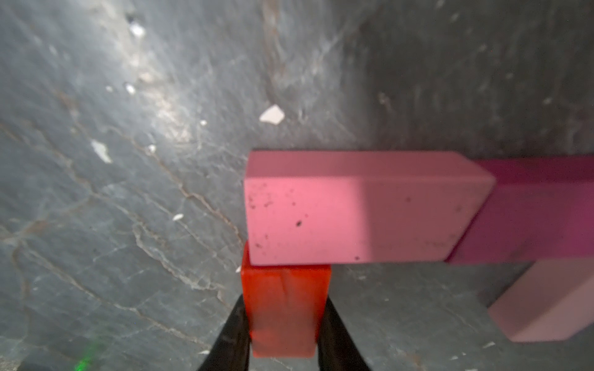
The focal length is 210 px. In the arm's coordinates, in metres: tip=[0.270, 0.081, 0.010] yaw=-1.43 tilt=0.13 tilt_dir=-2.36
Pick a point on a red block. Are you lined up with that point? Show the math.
Red block: pixel (283, 321)
Going straight down, the gripper lands at: (287, 304)
Error right in the image: about -0.003 m
Error up in the image: about 0.010 m, after correcting for the viewing angle (in raw pixels, the point is below the landing spot)
Image right, in the arm's axes = (cos(yaw), sin(yaw)) = (cos(-1.43), sin(-1.43)) = (0.140, -0.990)
Image up, in the arm's axes = (-sin(yaw), cos(yaw)) = (0.990, 0.140)
Move = error right * image right + error up * image up = -0.003 * (0.140, -0.990) + 0.010 * (0.990, 0.140) = (0.009, 0.004) m
New position = tip + move = (0.270, 0.081) + (0.009, 0.004) = (0.279, 0.085) m
Distance to move = sqrt(0.009^2 + 0.004^2) = 0.010 m
Lined up (within 0.02 m)? 0.010 < 0.02, so yes
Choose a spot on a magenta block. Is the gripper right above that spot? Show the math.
Magenta block: pixel (531, 218)
Going straight down, the gripper lands at: (287, 304)
Error right in the image: about 0.066 m
Error up in the image: about 0.056 m
Image right, in the arm's axes = (cos(yaw), sin(yaw)) = (cos(-1.43), sin(-1.43)) = (0.140, -0.990)
Image up, in the arm's axes = (-sin(yaw), cos(yaw)) = (0.990, 0.140)
Move = error right * image right + error up * image up = 0.066 * (0.140, -0.990) + 0.056 * (0.990, 0.140) = (0.065, -0.058) m
New position = tip + move = (0.270, 0.081) + (0.065, -0.058) = (0.335, 0.023) m
Distance to move = sqrt(0.065^2 + (-0.058)^2) = 0.087 m
Lined up (within 0.02 m)? 0.087 >= 0.02, so no
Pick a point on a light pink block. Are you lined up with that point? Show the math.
Light pink block: pixel (353, 209)
Going straight down, the gripper lands at: (287, 304)
Error right in the image: about 0.016 m
Error up in the image: about 0.061 m
Image right, in the arm's axes = (cos(yaw), sin(yaw)) = (cos(-1.43), sin(-1.43)) = (0.140, -0.990)
Image up, in the arm's axes = (-sin(yaw), cos(yaw)) = (0.990, 0.140)
Move = error right * image right + error up * image up = 0.016 * (0.140, -0.990) + 0.061 * (0.990, 0.140) = (0.063, -0.007) m
New position = tip + move = (0.270, 0.081) + (0.063, -0.007) = (0.333, 0.074) m
Distance to move = sqrt(0.063^2 + (-0.007)^2) = 0.063 m
Lined up (within 0.02 m)? 0.063 >= 0.02, so no
